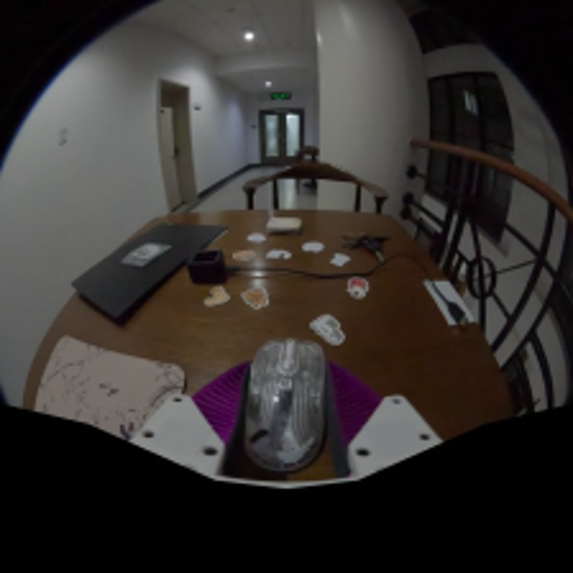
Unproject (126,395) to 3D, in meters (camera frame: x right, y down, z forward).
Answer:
(-0.166, 0.113, 0.163)

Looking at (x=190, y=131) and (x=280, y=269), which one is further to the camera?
(x=190, y=131)

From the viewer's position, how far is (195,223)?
518 mm

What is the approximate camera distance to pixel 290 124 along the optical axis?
500.1 centimetres

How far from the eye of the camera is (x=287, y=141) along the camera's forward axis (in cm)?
533.6

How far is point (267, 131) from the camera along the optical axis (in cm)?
517.3

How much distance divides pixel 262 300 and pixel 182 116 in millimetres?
3576

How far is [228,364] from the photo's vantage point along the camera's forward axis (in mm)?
210

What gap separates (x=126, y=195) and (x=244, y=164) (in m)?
4.549

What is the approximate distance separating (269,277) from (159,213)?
2.679 meters

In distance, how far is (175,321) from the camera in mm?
257

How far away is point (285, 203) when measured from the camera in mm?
3270

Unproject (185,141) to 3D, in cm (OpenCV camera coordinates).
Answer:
(-152.6, -216.2, 258.4)

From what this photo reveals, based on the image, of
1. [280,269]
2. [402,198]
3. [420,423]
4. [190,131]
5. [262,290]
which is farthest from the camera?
[190,131]

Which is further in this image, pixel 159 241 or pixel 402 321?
pixel 159 241

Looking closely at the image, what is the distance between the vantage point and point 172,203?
2844 millimetres

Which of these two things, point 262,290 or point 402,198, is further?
point 402,198

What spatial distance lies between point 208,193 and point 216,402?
13.867 feet

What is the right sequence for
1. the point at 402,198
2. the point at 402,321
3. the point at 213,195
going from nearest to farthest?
the point at 402,321 < the point at 402,198 < the point at 213,195

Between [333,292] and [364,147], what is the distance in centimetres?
128.8

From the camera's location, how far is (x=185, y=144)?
2.610m

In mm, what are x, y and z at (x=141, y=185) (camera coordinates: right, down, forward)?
(-1579, -1093, 1869)

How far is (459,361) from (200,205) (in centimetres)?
352.5
